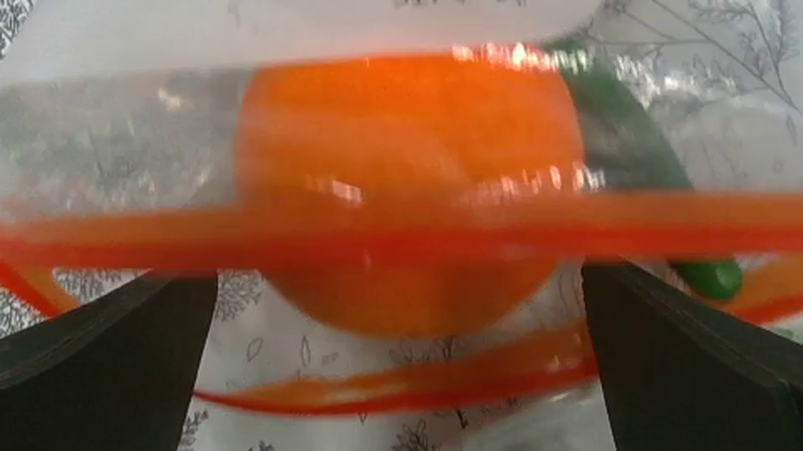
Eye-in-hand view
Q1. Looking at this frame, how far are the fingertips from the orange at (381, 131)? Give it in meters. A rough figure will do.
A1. 0.04 m

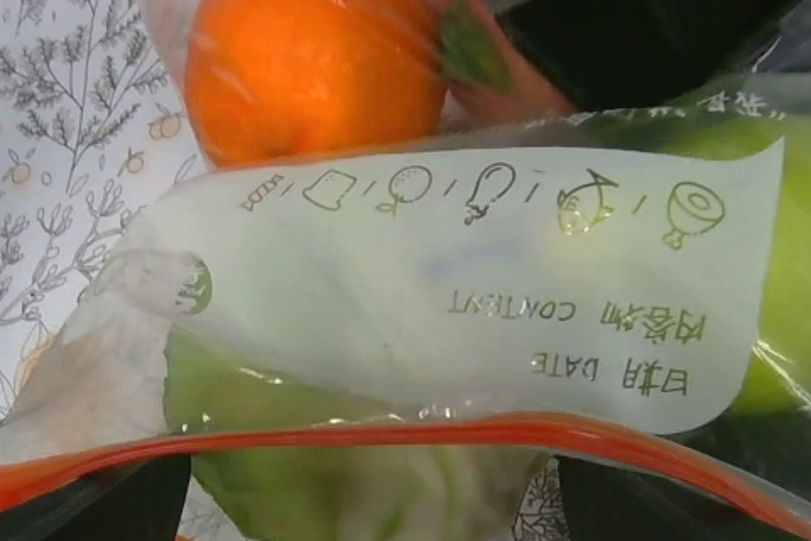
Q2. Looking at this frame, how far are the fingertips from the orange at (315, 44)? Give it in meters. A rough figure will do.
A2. 0.09 m

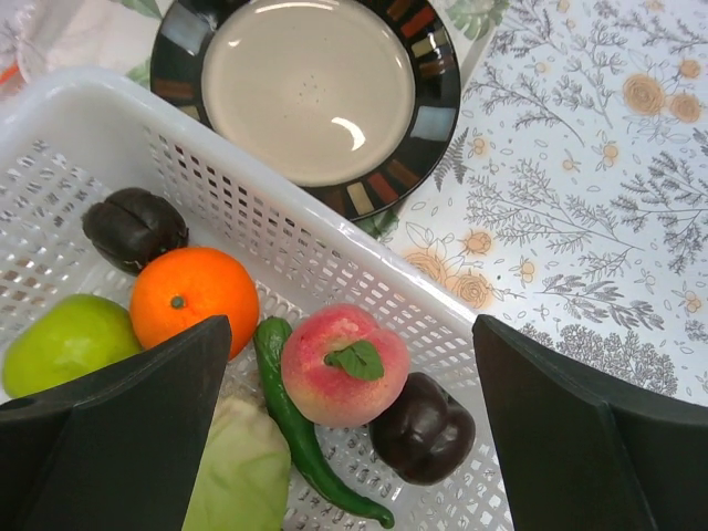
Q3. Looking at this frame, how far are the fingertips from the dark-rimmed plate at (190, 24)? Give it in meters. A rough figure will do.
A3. 0.28 m

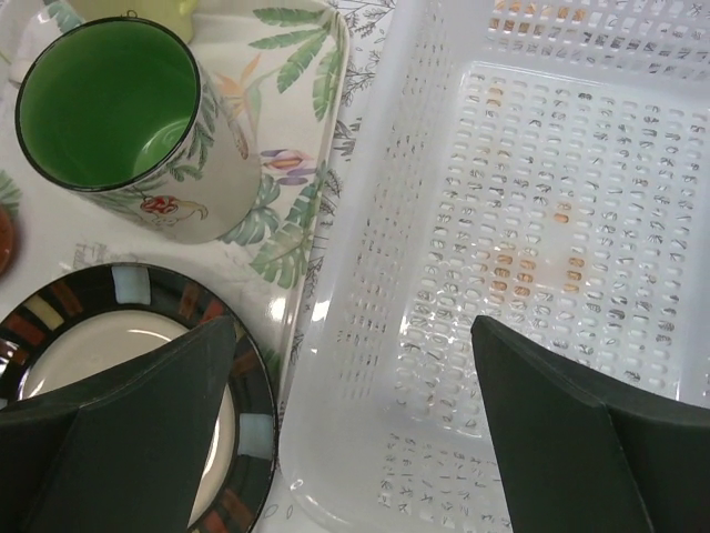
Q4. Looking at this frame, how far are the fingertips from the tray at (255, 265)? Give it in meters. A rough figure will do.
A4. 0.19 m

